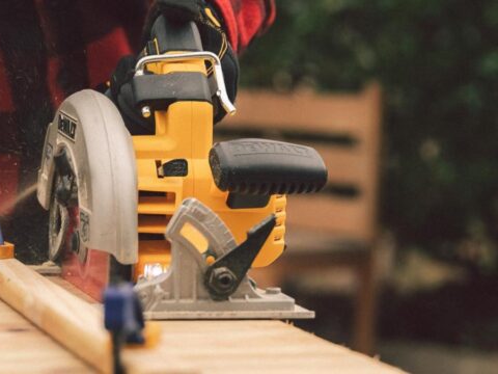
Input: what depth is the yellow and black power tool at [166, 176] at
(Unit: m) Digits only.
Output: 1.49
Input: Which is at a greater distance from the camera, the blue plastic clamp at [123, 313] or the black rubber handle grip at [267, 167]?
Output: black rubber handle grip
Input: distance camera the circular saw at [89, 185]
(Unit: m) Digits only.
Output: 1.47
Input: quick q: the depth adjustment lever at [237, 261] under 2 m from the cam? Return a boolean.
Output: True
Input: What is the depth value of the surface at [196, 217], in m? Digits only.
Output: 1.43
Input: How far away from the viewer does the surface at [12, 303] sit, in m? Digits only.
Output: 1.50
